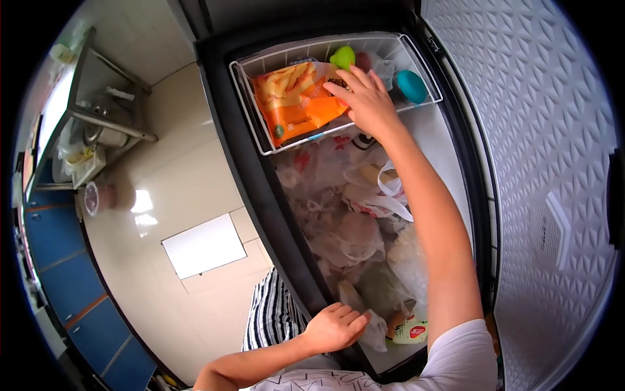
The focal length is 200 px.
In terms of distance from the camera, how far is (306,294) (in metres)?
0.32

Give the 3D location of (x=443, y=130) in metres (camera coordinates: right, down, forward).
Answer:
(0.314, -0.170, 0.409)

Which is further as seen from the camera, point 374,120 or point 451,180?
point 451,180

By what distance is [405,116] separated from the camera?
0.50 meters

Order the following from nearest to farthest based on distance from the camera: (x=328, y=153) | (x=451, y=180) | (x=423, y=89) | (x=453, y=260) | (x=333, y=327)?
(x=453, y=260)
(x=333, y=327)
(x=423, y=89)
(x=451, y=180)
(x=328, y=153)

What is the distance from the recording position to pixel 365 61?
389mm

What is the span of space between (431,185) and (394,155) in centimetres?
7.1

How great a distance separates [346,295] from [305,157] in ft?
1.51

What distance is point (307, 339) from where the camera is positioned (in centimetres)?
28.7

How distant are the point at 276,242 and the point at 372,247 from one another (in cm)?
34.5

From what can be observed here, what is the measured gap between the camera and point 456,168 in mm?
421

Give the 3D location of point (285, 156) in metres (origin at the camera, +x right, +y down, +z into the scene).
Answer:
(-0.084, -0.108, 0.502)

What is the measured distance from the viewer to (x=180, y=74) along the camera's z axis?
0.78 metres

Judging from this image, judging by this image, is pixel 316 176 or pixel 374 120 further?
pixel 316 176

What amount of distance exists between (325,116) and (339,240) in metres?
0.37

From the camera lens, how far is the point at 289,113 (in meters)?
0.34

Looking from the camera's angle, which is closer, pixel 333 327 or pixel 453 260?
pixel 453 260

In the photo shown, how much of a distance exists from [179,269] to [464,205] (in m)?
1.39

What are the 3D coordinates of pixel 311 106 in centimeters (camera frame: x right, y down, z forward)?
(-1.3, -17.2, 34.9)

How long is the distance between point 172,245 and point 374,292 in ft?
3.57

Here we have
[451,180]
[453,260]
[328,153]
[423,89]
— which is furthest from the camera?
[328,153]

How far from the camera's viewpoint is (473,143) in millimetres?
387

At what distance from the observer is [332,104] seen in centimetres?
35.3
